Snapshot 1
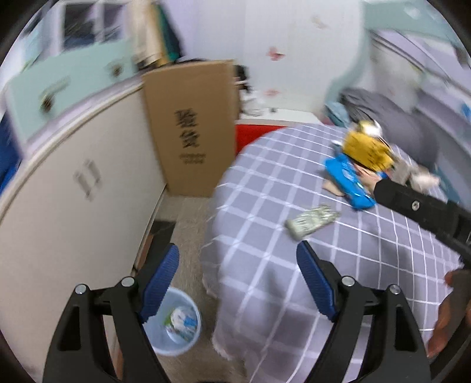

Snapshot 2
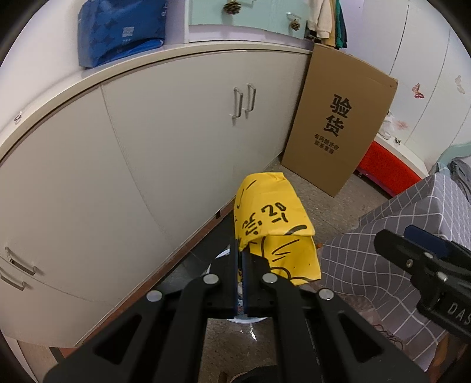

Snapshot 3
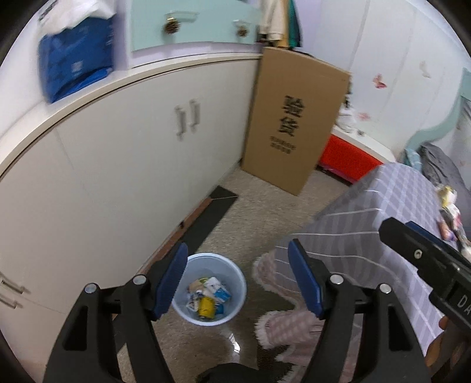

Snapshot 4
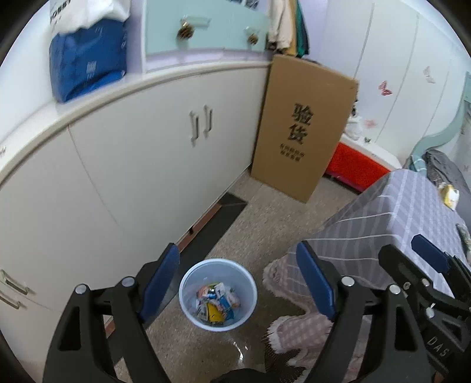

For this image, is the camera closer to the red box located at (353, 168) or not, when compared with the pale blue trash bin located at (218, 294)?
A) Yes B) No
B) No

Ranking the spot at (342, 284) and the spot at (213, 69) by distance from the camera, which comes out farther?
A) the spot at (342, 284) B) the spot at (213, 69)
B) the spot at (213, 69)

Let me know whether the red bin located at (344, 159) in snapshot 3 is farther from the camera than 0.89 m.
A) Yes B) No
A) Yes

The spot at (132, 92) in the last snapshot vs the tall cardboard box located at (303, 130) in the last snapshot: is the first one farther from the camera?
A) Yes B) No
B) No

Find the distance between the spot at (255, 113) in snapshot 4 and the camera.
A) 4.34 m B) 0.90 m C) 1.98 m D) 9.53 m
B) 0.90 m

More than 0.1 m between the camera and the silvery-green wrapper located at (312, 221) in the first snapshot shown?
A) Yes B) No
A) Yes

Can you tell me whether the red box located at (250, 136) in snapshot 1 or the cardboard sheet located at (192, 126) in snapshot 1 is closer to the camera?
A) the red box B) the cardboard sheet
B) the cardboard sheet

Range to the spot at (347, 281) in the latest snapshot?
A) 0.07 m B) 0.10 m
A) 0.07 m

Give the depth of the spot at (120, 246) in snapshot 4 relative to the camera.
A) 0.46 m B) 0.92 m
A) 0.46 m

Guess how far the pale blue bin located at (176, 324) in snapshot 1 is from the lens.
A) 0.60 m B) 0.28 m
A) 0.60 m

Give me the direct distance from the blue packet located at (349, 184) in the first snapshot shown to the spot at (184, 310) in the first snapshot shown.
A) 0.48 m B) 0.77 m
B) 0.77 m

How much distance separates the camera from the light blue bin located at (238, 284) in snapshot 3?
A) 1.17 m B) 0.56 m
B) 0.56 m

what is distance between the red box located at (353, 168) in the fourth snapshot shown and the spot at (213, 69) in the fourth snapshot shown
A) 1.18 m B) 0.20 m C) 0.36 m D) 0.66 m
A) 1.18 m

